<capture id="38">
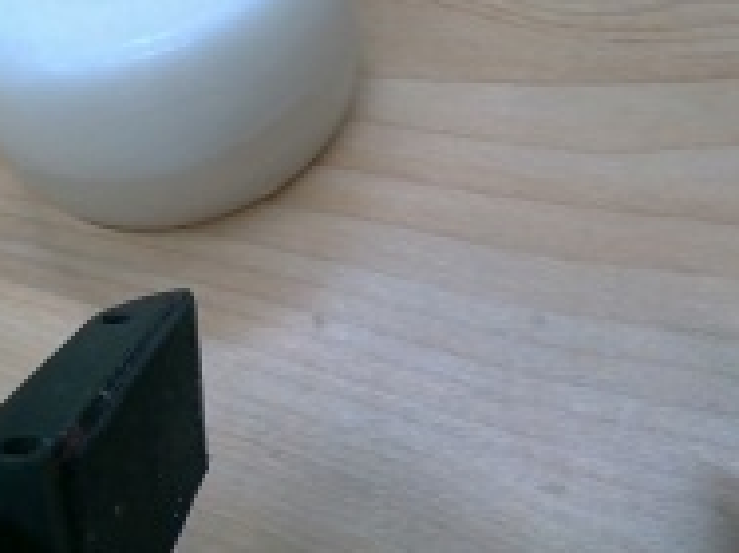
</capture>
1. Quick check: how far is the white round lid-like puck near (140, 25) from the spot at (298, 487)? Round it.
0.07 m
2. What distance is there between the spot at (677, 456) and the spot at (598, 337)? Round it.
0.02 m
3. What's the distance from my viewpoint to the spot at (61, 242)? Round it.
0.15 m
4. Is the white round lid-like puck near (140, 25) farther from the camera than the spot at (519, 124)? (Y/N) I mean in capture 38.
N
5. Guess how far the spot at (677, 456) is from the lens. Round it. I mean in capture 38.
0.11 m
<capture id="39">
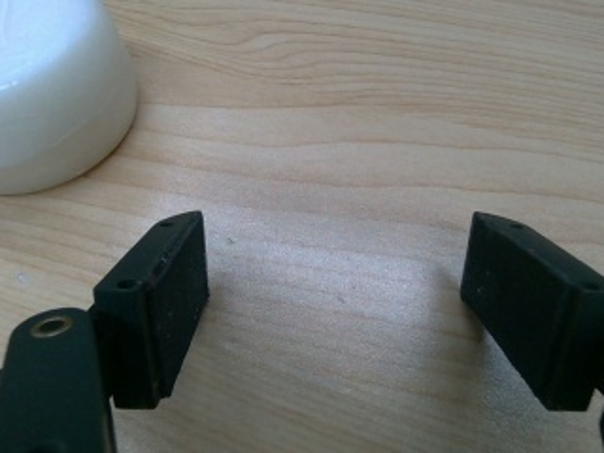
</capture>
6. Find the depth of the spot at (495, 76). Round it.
0.14 m
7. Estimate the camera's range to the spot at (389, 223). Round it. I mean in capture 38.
0.14 m
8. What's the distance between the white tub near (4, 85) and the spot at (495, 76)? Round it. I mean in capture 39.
0.15 m
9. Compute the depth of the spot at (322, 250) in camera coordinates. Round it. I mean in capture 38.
0.14 m
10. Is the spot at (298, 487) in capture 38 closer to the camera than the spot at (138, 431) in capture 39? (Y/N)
N
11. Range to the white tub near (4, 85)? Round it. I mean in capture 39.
0.09 m
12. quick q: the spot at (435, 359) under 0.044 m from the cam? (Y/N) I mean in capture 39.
N
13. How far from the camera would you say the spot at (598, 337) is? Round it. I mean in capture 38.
0.12 m
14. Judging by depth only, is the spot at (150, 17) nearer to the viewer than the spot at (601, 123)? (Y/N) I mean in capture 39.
N
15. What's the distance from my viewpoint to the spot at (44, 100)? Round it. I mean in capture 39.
0.10 m
